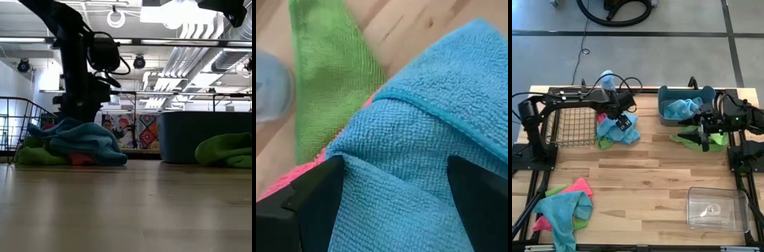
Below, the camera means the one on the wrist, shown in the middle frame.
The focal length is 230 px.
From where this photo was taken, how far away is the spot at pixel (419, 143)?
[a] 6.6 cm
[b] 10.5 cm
b
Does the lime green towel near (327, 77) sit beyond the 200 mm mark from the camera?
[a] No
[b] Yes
a
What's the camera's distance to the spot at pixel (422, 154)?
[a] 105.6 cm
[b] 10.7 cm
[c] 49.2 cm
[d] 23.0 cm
b
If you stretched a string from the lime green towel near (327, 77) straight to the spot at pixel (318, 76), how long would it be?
0.6 cm
